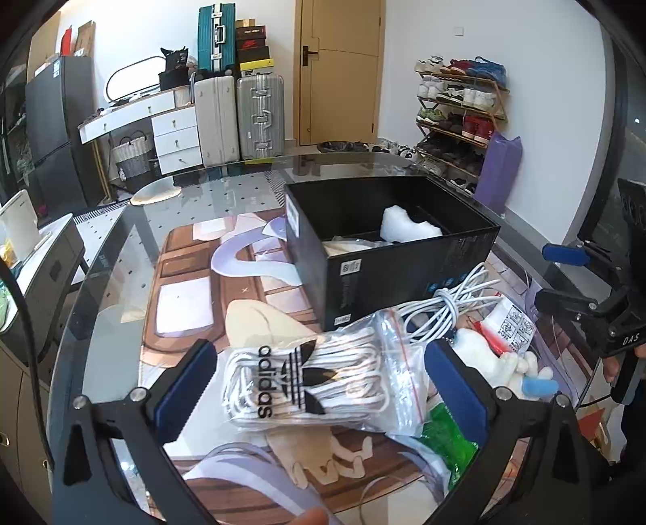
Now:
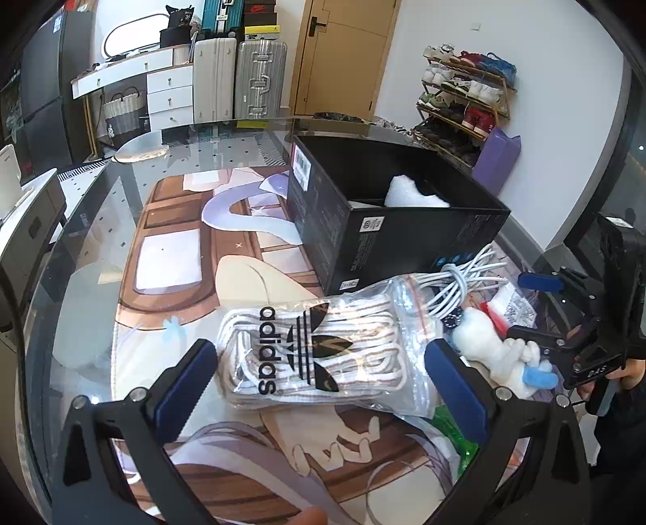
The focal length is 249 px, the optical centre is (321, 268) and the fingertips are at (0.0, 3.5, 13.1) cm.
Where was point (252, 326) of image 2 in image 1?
[252, 362]
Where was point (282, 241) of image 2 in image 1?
[283, 283]
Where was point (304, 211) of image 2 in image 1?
[299, 256]
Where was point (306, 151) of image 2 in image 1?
[294, 200]
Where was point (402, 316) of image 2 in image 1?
[386, 345]
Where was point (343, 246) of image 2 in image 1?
[328, 288]
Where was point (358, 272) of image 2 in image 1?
[349, 308]
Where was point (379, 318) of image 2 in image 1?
[362, 350]
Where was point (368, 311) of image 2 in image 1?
[351, 345]
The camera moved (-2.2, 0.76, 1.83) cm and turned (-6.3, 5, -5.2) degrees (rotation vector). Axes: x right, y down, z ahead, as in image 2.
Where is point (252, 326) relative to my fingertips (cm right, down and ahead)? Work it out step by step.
Match in image 1: (252, 362)
Lens distortion: too large to triangulate
Depth ≈ 11.8 cm
Right of the camera ≈ -3.4 cm
Down from the camera ≈ 2.9 cm
From the fingertips = (right, down, depth) - fingertips = (-3.4, 2.9, 11.8) - (0.0, 3.5, 13.1) = (-3.4, -0.6, -1.3) cm
Between the fingers? maybe
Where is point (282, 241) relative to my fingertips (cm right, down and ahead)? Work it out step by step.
Match in image 1: (283, 283)
Lens distortion: small
Corrected for the turn = (283, 283) rotated by (6.3, -5, 5.2) degrees = (260, 251)
Disparity in x = 260 - 282 = -22 px
Pixels from centre = 260 - 321 = -61 px
Depth = (focal length * move right - pixels from centre * move ahead) / disparity = (249 * (-2.2) - (-61) * 1.83) / (-22) = (-547.8 - (-111.63)) / (-22) = -436.17 / (-22) = 19.8 cm
Right of the camera = (x - centre x) * depth / focal length = (282 - 321) * 19.8 / 249 = -3.1 cm
Down from the camera = (y - centre y) * depth / focal length = (241 - 268) * 19.8 / 249 = -2.1 cm
From the fingertips = (right, down, depth) - fingertips = (-3.1, -2.1, 19.8) - (0.0, 3.5, 13.1) = (-3.1, -5.6, 6.7) cm
Between the fingers? no
